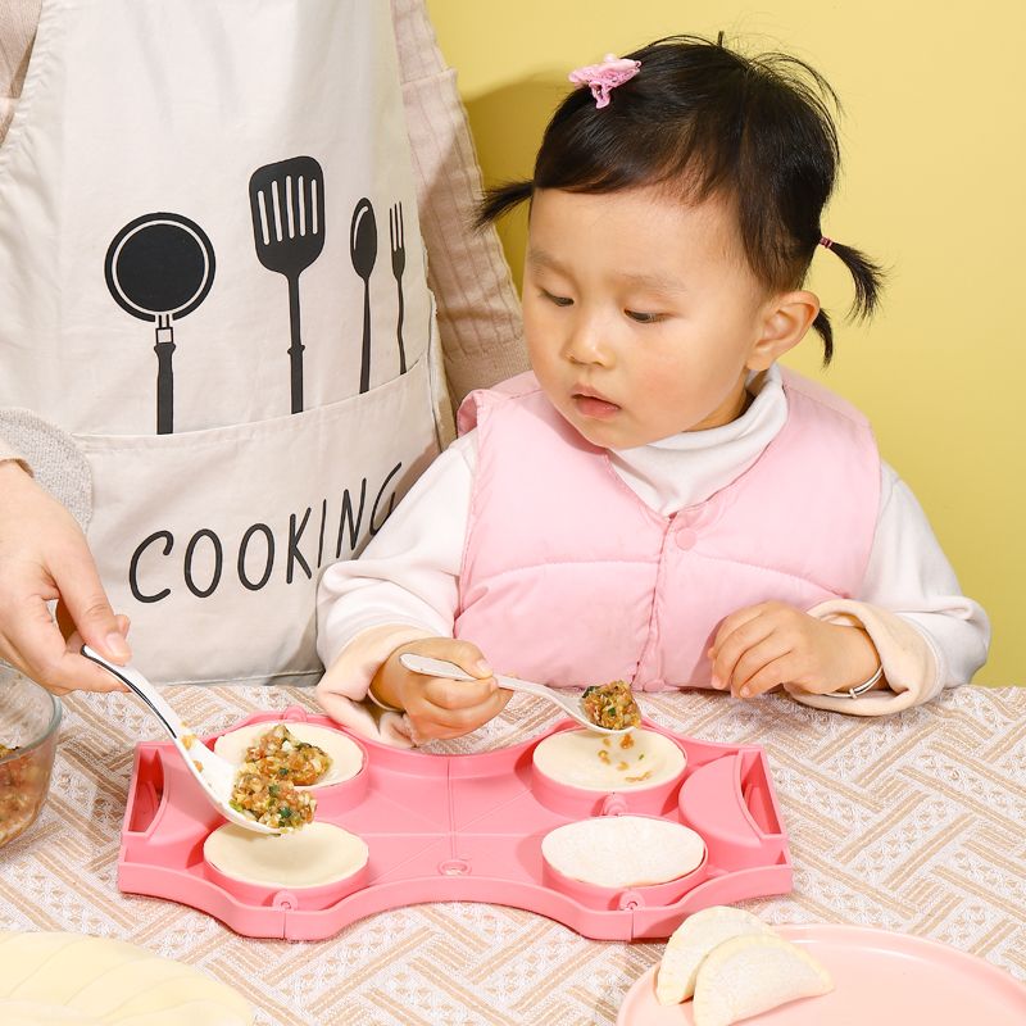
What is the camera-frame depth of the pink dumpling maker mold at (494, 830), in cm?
120.7
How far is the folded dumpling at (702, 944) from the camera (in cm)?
109.9
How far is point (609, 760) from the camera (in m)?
1.269
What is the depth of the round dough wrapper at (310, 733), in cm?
127.0
